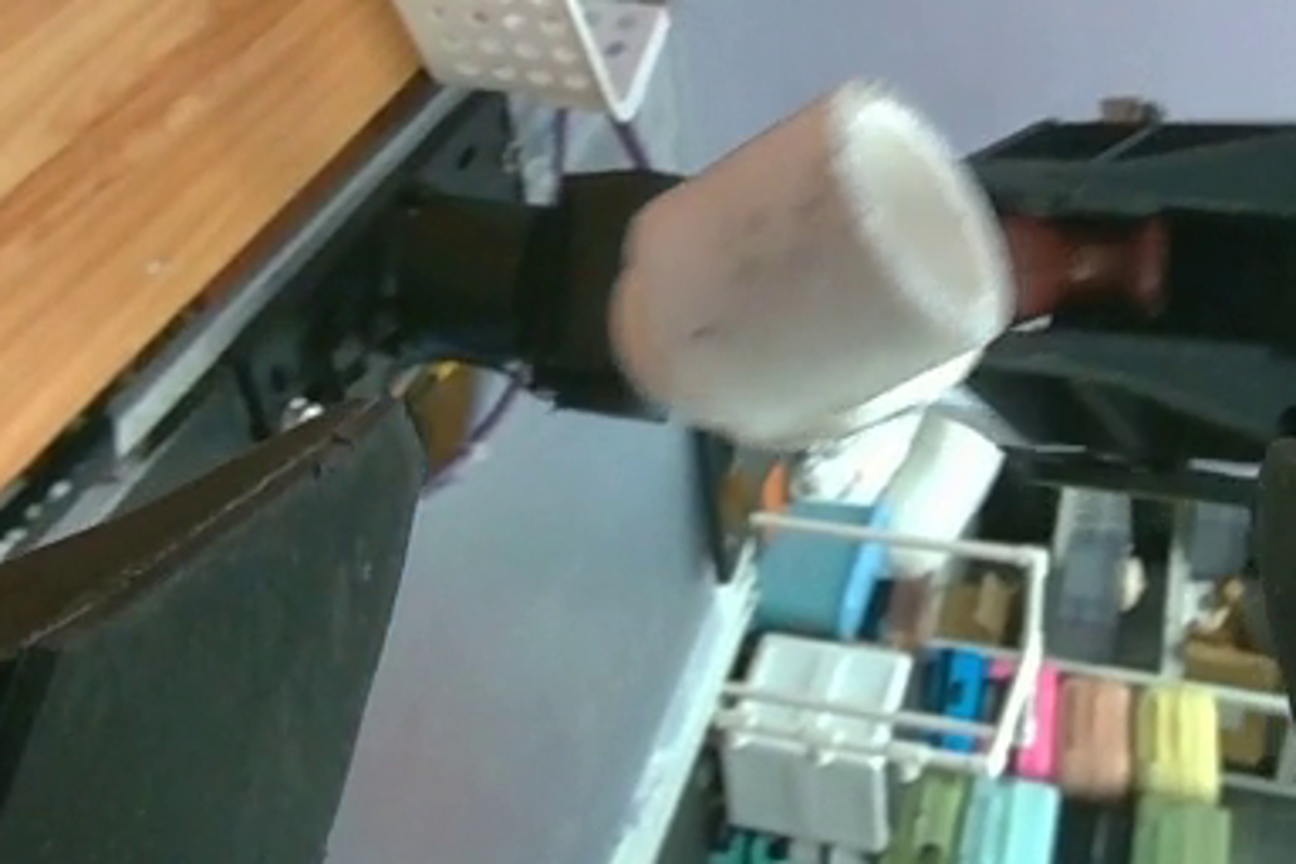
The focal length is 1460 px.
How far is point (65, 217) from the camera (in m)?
0.403
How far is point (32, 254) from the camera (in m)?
0.391
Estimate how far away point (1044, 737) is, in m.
4.310
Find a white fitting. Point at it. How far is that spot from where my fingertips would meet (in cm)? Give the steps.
Where the fingertips would meet: at (825, 440), depth ≈ 14.9 cm
White fitting: at (811, 302), depth ≈ 15.8 cm
Forward = object depth − fingertip depth = 15.8 − 14.9 = 0.9 cm
Right of the fingertips ≈ -0.2 cm
Down from the fingertips ≈ -1.4 cm
Straight-line distance = √(forward² + right² + down²) = √(0.9² + (-0.2)² + (-1.4)²) = 1.7 cm
